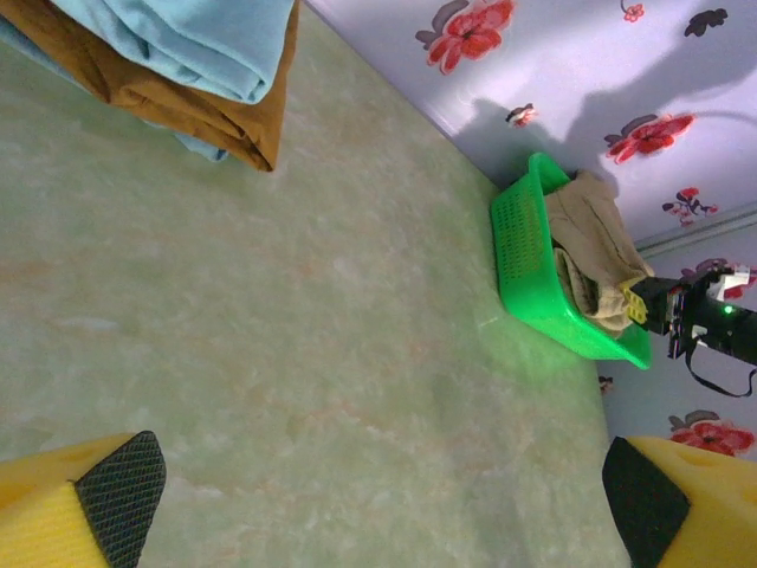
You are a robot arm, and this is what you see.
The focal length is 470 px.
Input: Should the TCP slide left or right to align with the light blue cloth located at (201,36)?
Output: left
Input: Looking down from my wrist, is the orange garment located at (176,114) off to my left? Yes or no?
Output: yes
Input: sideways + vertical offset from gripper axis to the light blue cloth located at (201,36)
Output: left: 11.5 cm and up: 6.7 cm
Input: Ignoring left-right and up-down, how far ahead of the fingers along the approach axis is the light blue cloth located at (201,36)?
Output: 25.2 cm
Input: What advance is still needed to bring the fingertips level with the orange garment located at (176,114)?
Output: 26.0 cm
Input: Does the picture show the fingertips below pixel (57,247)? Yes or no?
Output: yes
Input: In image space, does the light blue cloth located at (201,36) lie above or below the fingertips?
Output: above
